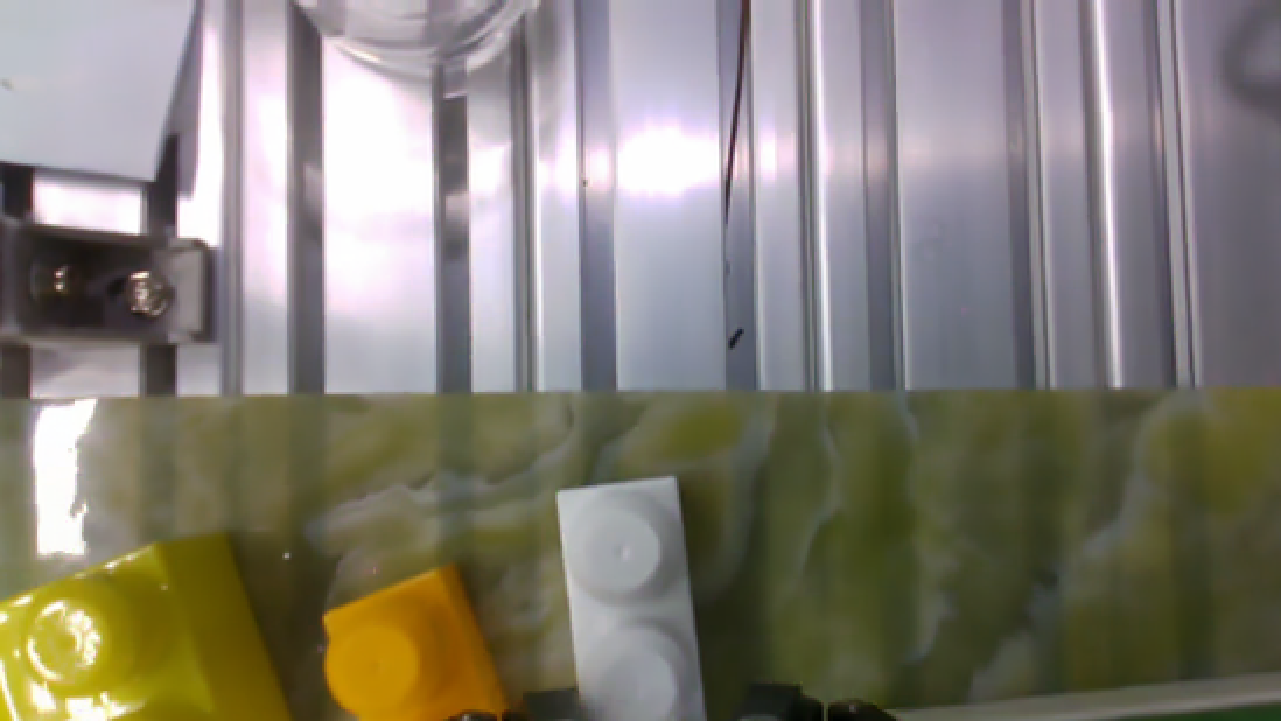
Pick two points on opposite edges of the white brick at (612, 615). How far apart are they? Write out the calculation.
Physical size ~ 3.0 cm
Opposite edges: (569, 621), (692, 606)
Size in pixels = sqrt((692 - 569)**2 + (621 - 606)**2) = 124 px
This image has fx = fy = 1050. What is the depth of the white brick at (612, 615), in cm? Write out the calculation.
Depth = focal length * physical size / size in pixels = 1050 * 3.0 / 124 = 25.4 cm
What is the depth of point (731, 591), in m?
0.284
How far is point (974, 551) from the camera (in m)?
0.285
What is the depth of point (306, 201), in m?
0.290
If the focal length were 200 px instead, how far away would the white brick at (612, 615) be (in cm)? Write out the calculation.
Depth = focal length * physical size / size in pixels = 200 * 3.0 / 124 = 4.8 cm
